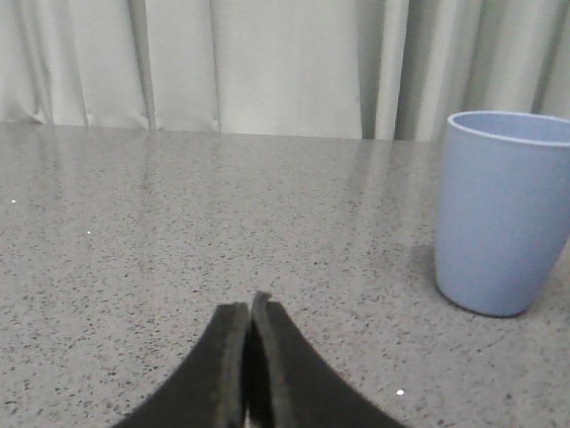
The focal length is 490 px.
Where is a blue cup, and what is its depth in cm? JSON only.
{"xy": [504, 199], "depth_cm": 25.4}
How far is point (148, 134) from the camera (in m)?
0.661
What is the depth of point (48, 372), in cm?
23.4
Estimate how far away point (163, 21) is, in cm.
61.3
